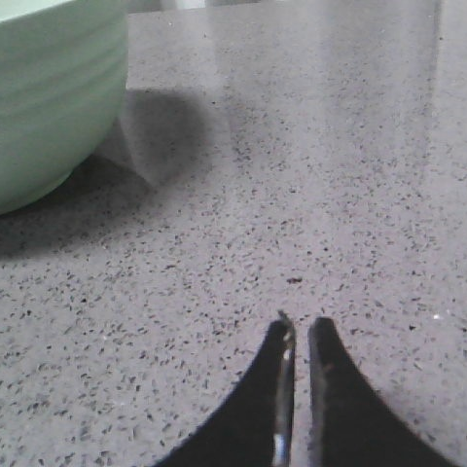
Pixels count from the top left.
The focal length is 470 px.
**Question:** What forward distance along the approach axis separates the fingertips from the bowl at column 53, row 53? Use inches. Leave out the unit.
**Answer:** 4.1

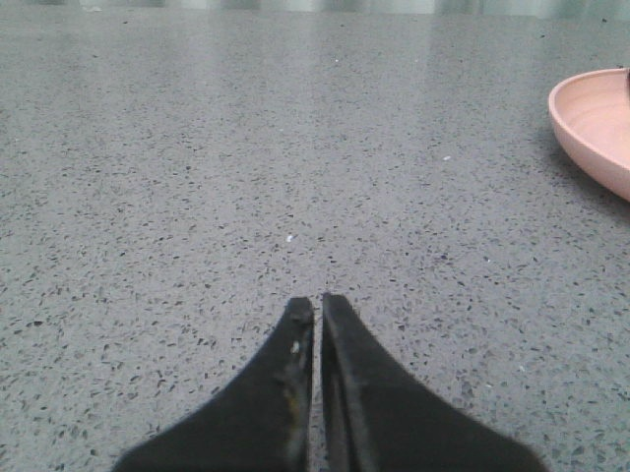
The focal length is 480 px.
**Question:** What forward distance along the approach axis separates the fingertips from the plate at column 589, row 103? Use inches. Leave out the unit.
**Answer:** 9.0

